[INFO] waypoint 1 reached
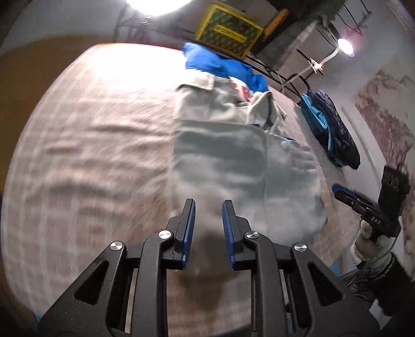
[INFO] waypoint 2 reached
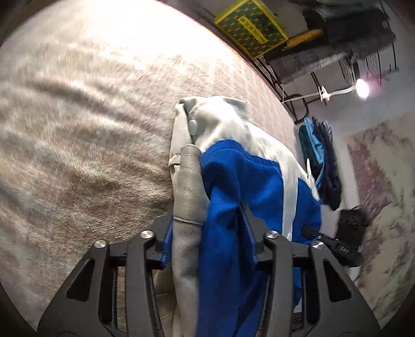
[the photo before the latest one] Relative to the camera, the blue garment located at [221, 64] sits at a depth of 271 mm.
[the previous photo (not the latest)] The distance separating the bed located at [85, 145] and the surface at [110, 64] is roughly 216 mm.
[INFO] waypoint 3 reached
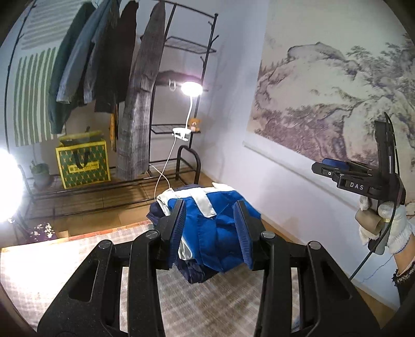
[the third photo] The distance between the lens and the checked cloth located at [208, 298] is 320 mm.
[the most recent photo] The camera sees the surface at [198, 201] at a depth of 510 mm.
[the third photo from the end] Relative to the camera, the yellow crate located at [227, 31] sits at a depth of 656 mm.
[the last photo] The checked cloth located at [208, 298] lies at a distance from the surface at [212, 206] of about 296 mm.
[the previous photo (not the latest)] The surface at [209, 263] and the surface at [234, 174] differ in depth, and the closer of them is the surface at [209, 263].
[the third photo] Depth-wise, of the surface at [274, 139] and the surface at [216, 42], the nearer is the surface at [274, 139].
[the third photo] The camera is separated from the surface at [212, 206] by 511 mm.
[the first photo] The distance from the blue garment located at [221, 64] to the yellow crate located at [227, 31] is 667 mm.
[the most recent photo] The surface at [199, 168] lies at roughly 1192 mm from the camera.
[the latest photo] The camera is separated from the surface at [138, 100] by 650 mm.
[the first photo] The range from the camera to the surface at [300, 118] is 527 mm.
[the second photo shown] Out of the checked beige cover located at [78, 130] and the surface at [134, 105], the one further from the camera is the surface at [134, 105].
